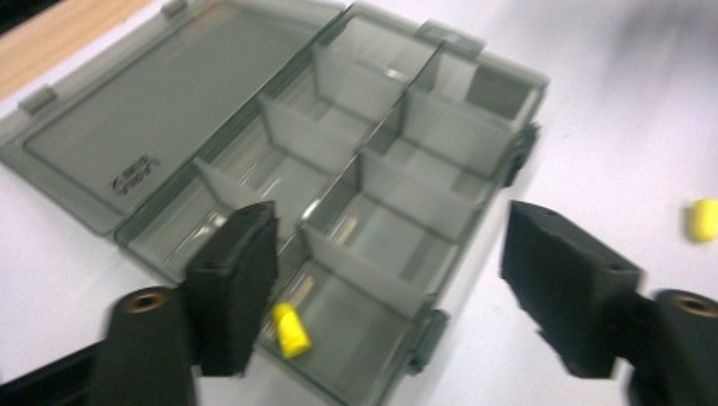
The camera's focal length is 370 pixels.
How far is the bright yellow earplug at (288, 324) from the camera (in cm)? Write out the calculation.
Actual span ≈ 2.4 cm
Opposite edges: (282, 304), (298, 353)
Span in the image = √((298 − 282)² + (353 − 304)²) = 52 px
Depth = focal length × actual span ÷ span in the image = 370 × 2.4 ÷ 52 = 17.1 cm
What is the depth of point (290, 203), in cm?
21.0
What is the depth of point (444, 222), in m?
0.189
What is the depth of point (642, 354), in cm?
6.4
